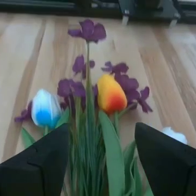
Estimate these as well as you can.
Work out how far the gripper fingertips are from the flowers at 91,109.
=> 76mm away.
